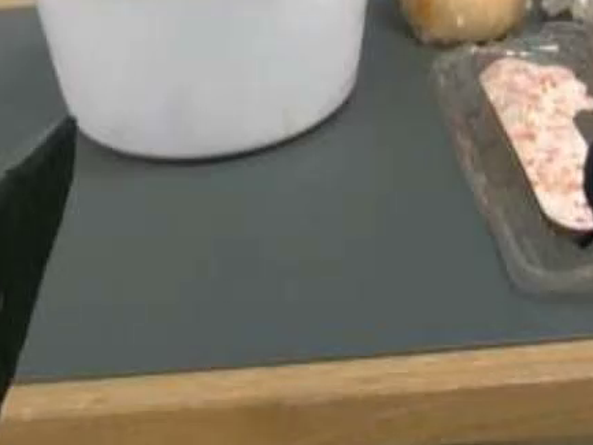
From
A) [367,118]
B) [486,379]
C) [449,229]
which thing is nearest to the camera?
[486,379]

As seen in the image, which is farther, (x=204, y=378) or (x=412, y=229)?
(x=412, y=229)

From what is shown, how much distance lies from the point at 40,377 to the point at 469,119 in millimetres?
252

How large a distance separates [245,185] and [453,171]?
0.110 m

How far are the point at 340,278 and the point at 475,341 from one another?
0.061 m

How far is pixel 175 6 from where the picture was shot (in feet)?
1.043

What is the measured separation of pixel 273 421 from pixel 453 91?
21.9 cm

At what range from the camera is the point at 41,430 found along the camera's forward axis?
0.258m

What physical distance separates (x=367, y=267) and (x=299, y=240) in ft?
0.116

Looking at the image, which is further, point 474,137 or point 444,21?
point 444,21

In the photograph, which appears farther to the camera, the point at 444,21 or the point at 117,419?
the point at 444,21

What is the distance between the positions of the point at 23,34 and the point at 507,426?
0.445 meters

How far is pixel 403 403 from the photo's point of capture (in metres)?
0.258

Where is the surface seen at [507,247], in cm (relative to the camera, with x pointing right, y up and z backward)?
(9.5, -0.8, -30.3)

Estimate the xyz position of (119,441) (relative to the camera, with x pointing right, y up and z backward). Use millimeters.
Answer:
(-69, -64, -263)

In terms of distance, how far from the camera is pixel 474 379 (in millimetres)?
256

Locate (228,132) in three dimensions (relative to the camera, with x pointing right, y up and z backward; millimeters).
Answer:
(-37, 37, -359)

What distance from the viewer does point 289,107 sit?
369 millimetres

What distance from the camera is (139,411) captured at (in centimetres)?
25.7

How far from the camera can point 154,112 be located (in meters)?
0.350

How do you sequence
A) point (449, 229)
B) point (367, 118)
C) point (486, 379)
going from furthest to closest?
point (367, 118) > point (449, 229) > point (486, 379)

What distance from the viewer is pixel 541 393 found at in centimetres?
25.6

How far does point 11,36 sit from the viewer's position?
53.5 cm
